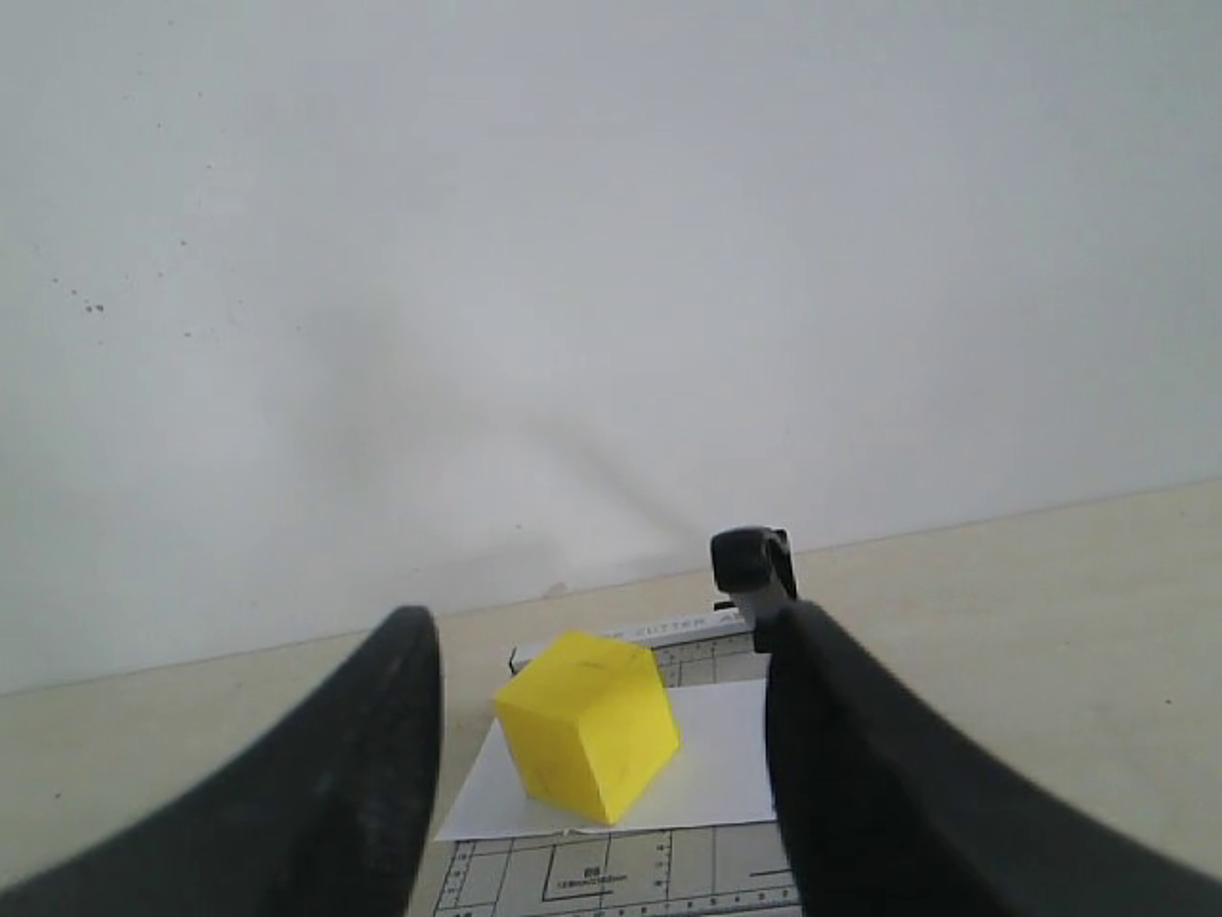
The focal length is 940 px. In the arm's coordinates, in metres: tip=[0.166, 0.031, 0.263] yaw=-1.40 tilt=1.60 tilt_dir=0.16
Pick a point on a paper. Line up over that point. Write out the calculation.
Paper: at (715, 784)
Going straight down, the gripper lands: below the image
Error right in the image ≈ -0.014 m
Error up in the image ≈ 0.279 m
Image right, in the arm's axes = (cos(yaw), sin(yaw)) = (cos(-1.40), sin(-1.40)) = (0.170, -0.985)
Image up, in the arm's axes = (-sin(yaw), cos(yaw)) = (0.985, 0.170)
Move = error right · image right + error up · image up = -0.014 · (0.170, -0.985) + 0.279 · (0.985, 0.170) = (0.272, 0.061) m
Target = tip + move = (0.166, 0.031) + (0.272, 0.061) = (0.438, 0.092) m
Length of the move = √(0.272² + 0.061²) = 0.279 m
Lined up before the move (within 0.02 m)? 0.279 ≥ 0.02, so no
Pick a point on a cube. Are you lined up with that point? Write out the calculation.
Cube: at (587, 721)
Going straight down, the gripper lands: below the image
Error right in the image ≈ -0.062 m
Error up in the image ≈ 0.271 m
Image right, in the arm's axes = (cos(yaw), sin(yaw)) = (cos(-1.40), sin(-1.40)) = (0.170, -0.985)
Image up, in the arm's axes = (-sin(yaw), cos(yaw)) = (0.985, 0.170)
Move = error right · image right + error up · image up = -0.062 · (0.170, -0.985) + 0.271 · (0.985, 0.170) = (0.256, 0.107) m
Target = tip + move = (0.166, 0.031) + (0.256, 0.107) = (0.422, 0.138) m
Length of the move = √(0.256² + 0.107²) = 0.277 m
Lined up (within 0.02 m)? 0.277 ≥ 0.02, so no
